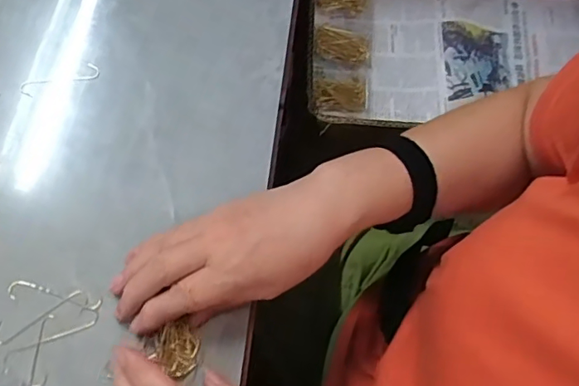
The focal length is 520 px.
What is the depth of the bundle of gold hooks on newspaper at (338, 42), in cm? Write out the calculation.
Edges: (313, 38), (369, 55)
True size ≈ 7.9 cm
Size in the image = √((369 − 313)² + (55 − 38)²) = 59 px
Distance from the camera = focal length × true size / size in the image = 520 × 7.9 / 59 = 69.6 cm
